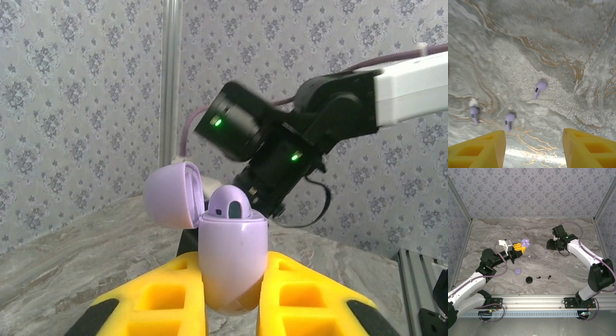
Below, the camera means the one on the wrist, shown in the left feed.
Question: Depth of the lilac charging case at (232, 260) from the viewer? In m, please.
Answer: 0.071 m, roughly.

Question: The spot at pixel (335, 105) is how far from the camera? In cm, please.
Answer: Around 24.1 cm.

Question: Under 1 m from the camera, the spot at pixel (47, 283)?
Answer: Yes.

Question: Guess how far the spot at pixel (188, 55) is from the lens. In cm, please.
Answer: Estimated at 82.3 cm.

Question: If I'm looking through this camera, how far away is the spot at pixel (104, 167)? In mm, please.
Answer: Looks like 729 mm.

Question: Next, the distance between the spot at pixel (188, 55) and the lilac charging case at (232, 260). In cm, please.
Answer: 84.4 cm

